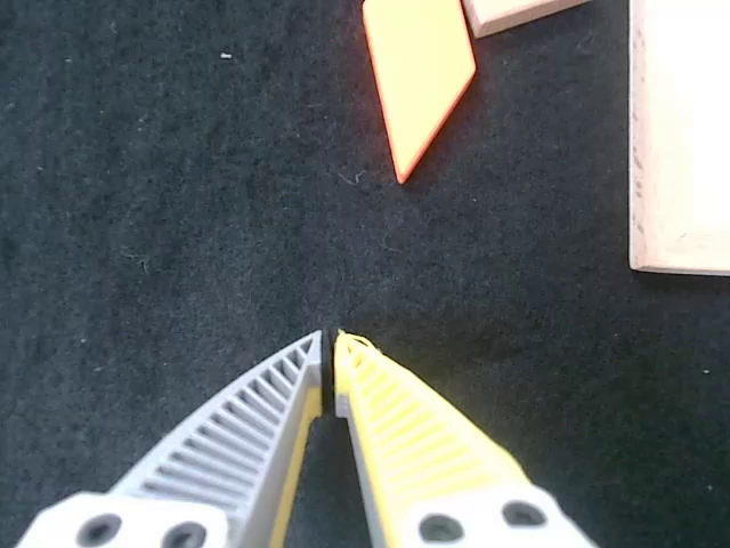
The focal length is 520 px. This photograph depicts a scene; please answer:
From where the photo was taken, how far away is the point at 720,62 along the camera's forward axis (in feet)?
0.439

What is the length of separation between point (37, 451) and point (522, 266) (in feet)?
0.436

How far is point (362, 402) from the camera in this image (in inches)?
4.03

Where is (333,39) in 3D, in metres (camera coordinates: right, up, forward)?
(-0.005, 0.062, 0.141)

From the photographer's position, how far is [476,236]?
0.133m

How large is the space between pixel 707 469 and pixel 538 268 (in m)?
0.062

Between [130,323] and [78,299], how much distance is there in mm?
16

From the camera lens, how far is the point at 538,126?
13.5 centimetres

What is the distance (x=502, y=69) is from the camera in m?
0.137

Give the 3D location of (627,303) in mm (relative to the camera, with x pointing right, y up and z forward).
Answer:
(68, -9, 130)

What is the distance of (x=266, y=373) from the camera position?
0.359 ft

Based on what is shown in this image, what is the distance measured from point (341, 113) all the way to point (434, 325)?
61mm

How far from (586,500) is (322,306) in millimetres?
79

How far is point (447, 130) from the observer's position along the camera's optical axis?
13.6 cm

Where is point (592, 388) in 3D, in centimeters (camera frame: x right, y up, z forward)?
(5.9, -3.0, 12.8)

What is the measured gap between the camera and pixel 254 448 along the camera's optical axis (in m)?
0.089

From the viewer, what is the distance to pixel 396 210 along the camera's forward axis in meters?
0.135

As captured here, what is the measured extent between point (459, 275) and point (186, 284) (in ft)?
0.232
